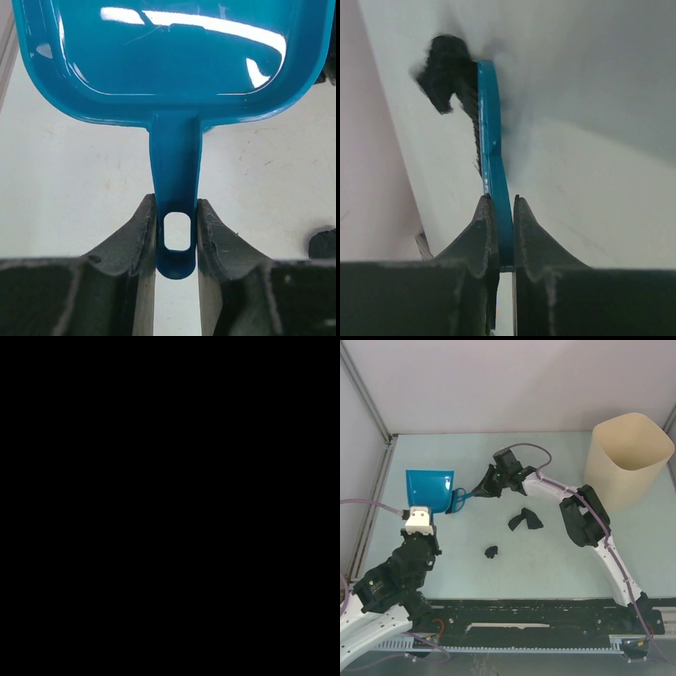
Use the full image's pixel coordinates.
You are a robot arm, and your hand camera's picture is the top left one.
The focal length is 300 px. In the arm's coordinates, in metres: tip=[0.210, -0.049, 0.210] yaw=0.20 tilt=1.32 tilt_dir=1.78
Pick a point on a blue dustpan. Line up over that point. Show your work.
Blue dustpan: at (176, 55)
Spot straight below the gripper: (180, 204)
Error right in the picture: about 0.002 m
Error up in the picture: about 0.049 m
Picture right, in the arm's axes = (cos(yaw), sin(yaw)) = (cos(0.20), sin(0.20)) = (0.980, 0.199)
Picture up, in the arm's axes = (-sin(yaw), cos(yaw)) = (-0.199, 0.980)
Move = error right * picture right + error up * picture up = 0.002 * (0.980, 0.199) + 0.049 * (-0.199, 0.980) = (-0.008, 0.048) m
New position = tip + move = (0.210, -0.049) + (-0.008, 0.048) = (0.202, -0.001) m
Length of the move = sqrt((-0.008)^2 + 0.048^2) = 0.049 m
Already lined up (within 0.02 m)? 0.049 >= 0.02, so no
